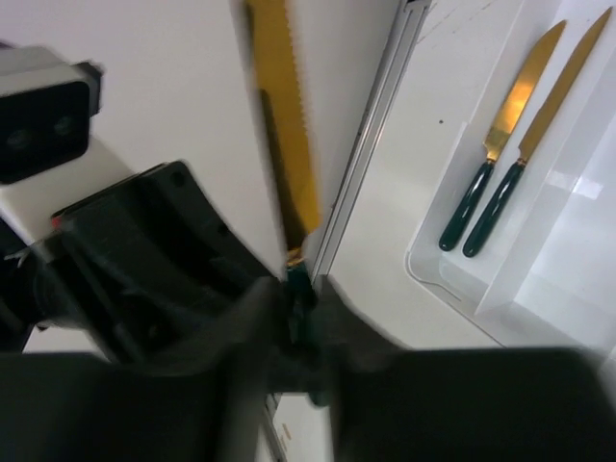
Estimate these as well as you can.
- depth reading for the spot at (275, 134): 4.7 inches
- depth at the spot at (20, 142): 5.8 inches
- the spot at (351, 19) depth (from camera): 22.8 inches
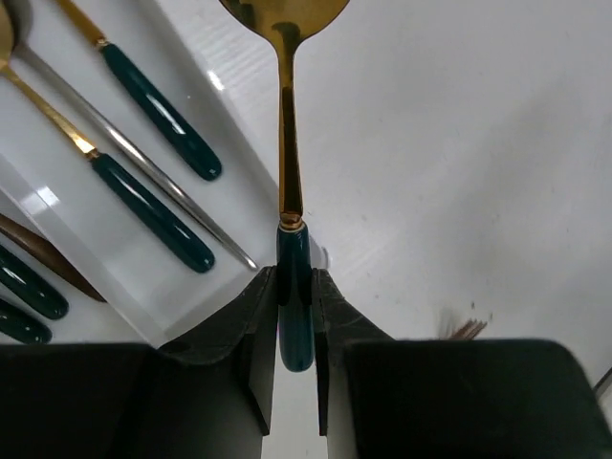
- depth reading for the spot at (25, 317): 7.2 inches
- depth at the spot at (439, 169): 10.9 inches
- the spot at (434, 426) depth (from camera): 1.2 inches
